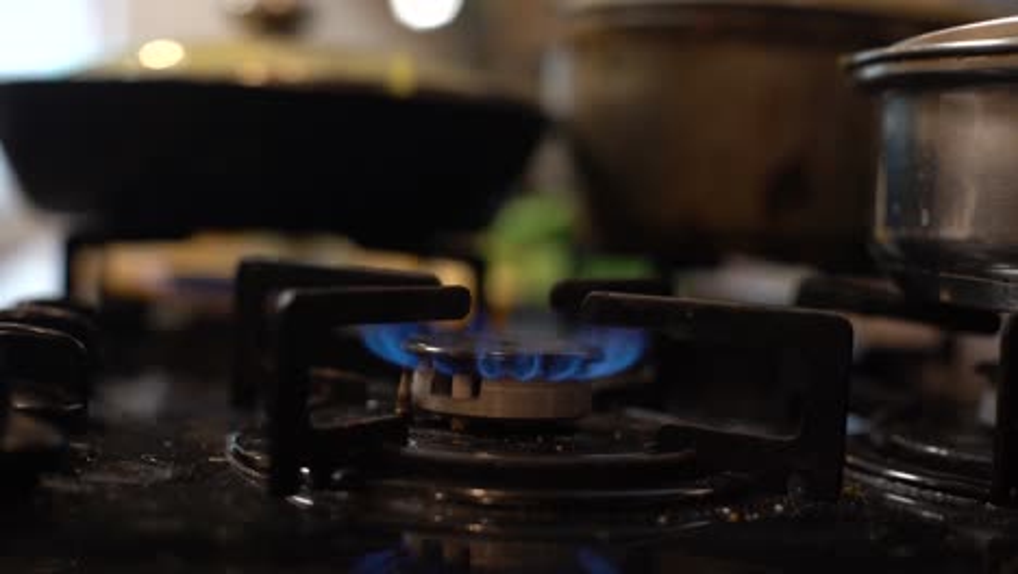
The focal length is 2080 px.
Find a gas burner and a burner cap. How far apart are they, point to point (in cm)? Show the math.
Gas burner: pixel (520, 401), depth: about 59.2 cm
Burner cap: pixel (499, 379), depth: about 59.4 cm
Offset in the image plane: about 0.9 cm
Depth offset = 59.4 - 59.2 = 0.2 cm
Straight-line distance = sqrt(offset in the image plane^2 + depth offset^2) = sqrt(0.9^2 + 0.2^2) = 0.9 cm
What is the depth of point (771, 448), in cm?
58.8
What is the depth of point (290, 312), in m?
0.55
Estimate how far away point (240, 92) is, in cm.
85.5
